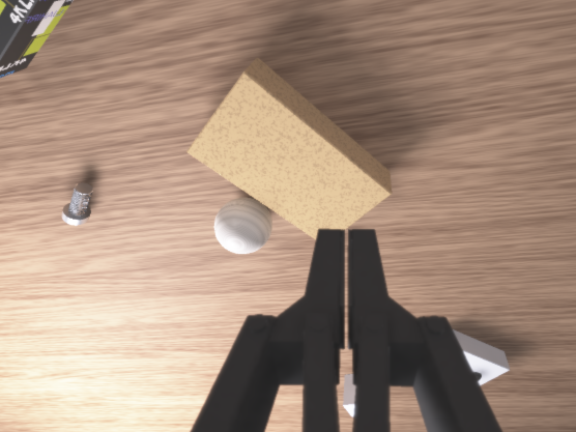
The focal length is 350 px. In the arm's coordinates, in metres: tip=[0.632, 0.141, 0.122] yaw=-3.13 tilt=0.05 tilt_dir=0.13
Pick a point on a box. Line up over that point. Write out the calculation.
Box: at (290, 154)
Going straight down, the gripper lands at: (355, 110)
Offset right in the picture ≈ -0.039 m
Offset up in the picture ≈ -0.018 m
Picture right, in the arm's axes = (cos(yaw), sin(yaw)) = (cos(-3.13), sin(-3.13)) = (-1.000, -0.012)
Picture up, in the arm's axes = (-sin(yaw), cos(yaw)) = (0.012, -1.000)
Move = offset right × picture right + offset up × picture up = -0.039 × (-1.000, -0.012) + (-0.018) × (0.012, -1.000) = (0.039, 0.018) m
Target = tip + move = (0.632, 0.141) + (0.039, 0.018) = (0.671, 0.159) m
Length of the move = √(0.039² + 0.018²) = 0.043 m
Lined up already (within 0.02 m)? 0.043 ≥ 0.02, so no
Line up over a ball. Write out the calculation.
Ball: at (243, 225)
Going straight down, the gripper lands at: (355, 110)
Offset right in the picture ≈ -0.077 m
Offset up in the picture ≈ -0.071 m
Picture right, in the arm's axes = (cos(yaw), sin(yaw)) = (cos(-3.13), sin(-3.13)) = (-1.000, -0.012)
Picture up, in the arm's axes = (-sin(yaw), cos(yaw)) = (0.012, -1.000)
Move = offset right × picture right + offset up × picture up = -0.077 × (-1.000, -0.012) + (-0.071) × (0.012, -1.000) = (0.076, 0.072) m
Target = tip + move = (0.632, 0.141) + (0.076, 0.072) = (0.708, 0.213) m
Length of the move = √(0.076² + 0.072²) = 0.105 m
Lined up already (within 0.02 m)? 0.105 ≥ 0.02, so no
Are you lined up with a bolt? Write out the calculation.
Bolt: at (78, 205)
Going straight down, the gripper lands at: (355, 110)
Offset right in the picture ≈ -0.217 m
Offset up in the picture ≈ -0.076 m
Picture right, in the arm's axes = (cos(yaw), sin(yaw)) = (cos(-3.13), sin(-3.13)) = (-1.000, -0.012)
Picture up, in the arm's axes = (-sin(yaw), cos(yaw)) = (0.012, -1.000)
Move = offset right × picture right + offset up × picture up = -0.217 × (-1.000, -0.012) + (-0.076) × (0.012, -1.000) = (0.216, 0.079) m
Target = tip + move = (0.632, 0.141) + (0.216, 0.079) = (0.848, 0.220) m
Length of the move = √(0.216² + 0.079²) = 0.230 m
Lined up (within 0.02 m)? 0.230 ≥ 0.02, so no
